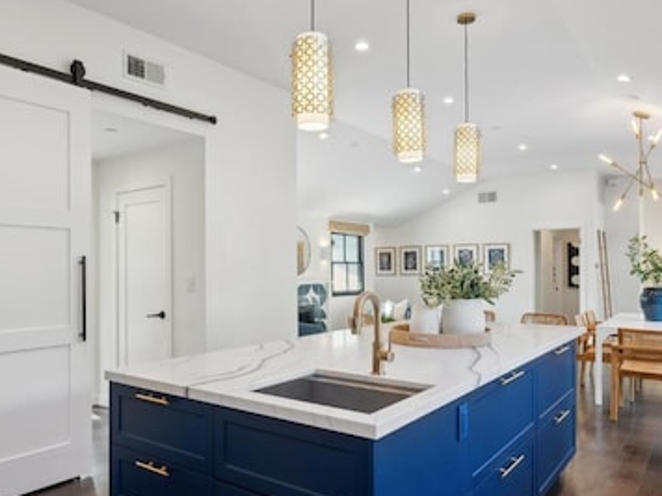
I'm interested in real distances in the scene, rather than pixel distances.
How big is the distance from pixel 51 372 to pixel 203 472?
1893mm

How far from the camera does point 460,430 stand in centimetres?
184

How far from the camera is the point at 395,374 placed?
2015 mm

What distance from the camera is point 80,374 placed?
3379mm

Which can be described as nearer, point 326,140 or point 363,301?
point 363,301

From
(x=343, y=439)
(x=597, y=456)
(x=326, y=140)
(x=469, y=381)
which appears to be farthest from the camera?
(x=326, y=140)

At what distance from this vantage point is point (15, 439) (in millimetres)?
3055

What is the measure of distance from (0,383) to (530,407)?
277 cm

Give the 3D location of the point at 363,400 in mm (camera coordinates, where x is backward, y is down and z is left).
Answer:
(-2033, 569, -122)

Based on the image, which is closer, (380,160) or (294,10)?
(294,10)

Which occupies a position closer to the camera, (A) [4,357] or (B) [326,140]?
(A) [4,357]

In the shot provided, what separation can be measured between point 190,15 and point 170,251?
175 centimetres

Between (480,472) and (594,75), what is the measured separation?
394 cm

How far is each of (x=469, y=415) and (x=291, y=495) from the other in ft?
2.31

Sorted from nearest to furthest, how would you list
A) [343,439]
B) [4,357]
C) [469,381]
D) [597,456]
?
[343,439] < [469,381] < [4,357] < [597,456]

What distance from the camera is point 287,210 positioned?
489cm

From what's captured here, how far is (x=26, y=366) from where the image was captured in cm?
312

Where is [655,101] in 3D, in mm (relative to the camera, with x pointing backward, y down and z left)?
(-4930, -1287, -2866)

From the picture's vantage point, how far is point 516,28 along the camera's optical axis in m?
3.82

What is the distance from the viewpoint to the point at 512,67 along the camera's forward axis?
4567 mm

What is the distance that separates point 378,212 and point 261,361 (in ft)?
30.4

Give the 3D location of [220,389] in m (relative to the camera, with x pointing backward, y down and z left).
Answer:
(-1.77, 0.46, 0.35)

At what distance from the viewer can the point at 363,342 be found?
2925 millimetres
